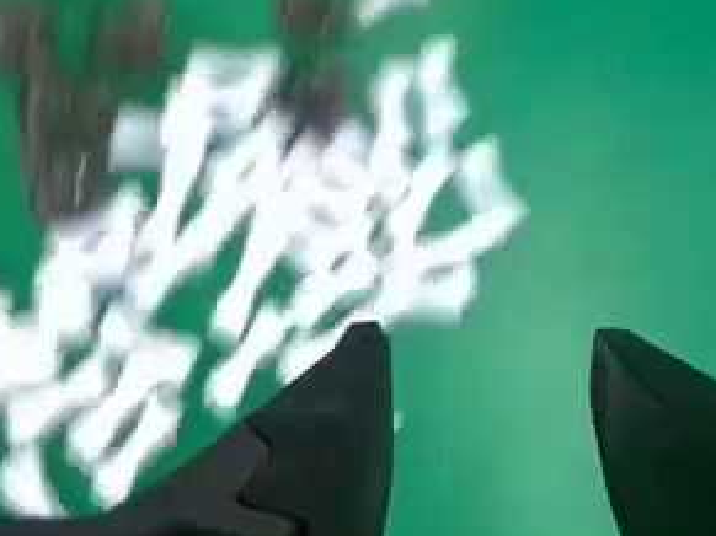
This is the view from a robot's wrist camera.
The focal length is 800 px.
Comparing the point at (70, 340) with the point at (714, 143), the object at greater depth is the point at (714, 143).
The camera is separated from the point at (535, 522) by 8.3 inches.
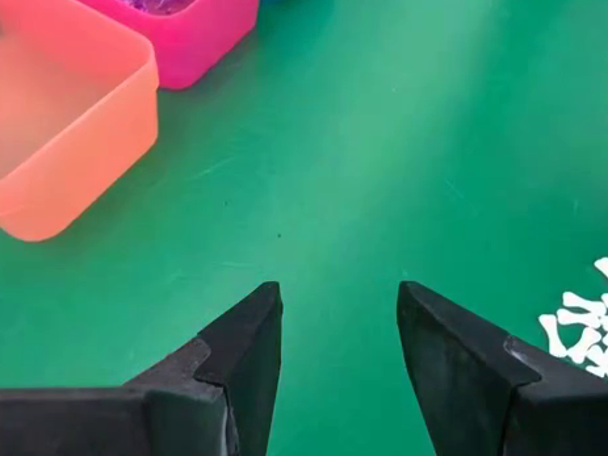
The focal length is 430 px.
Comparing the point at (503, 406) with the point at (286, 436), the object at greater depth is the point at (286, 436).
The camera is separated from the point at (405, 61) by 14.1 inches.
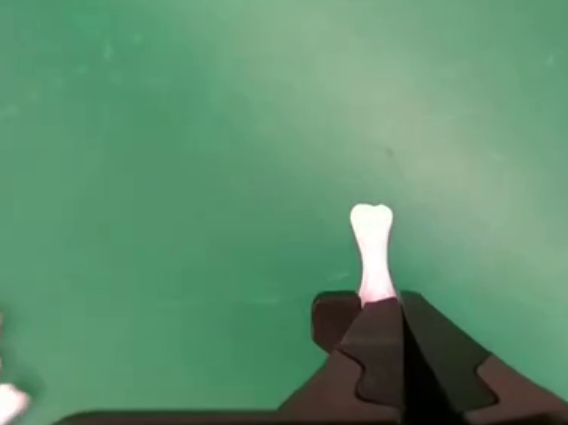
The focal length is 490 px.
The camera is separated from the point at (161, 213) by 6.4 inches.
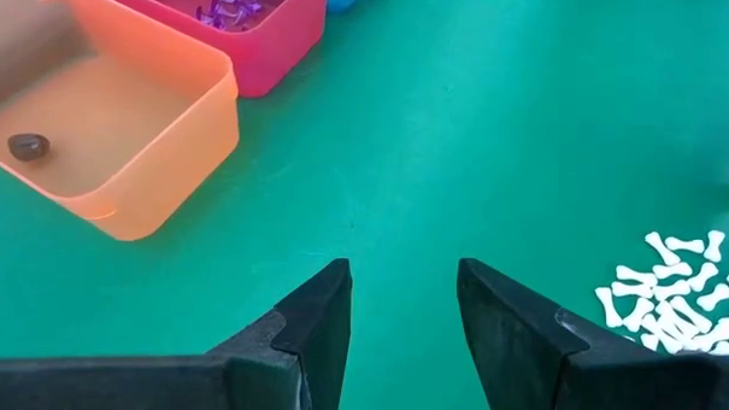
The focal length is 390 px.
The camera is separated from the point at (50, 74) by 12.4 inches.
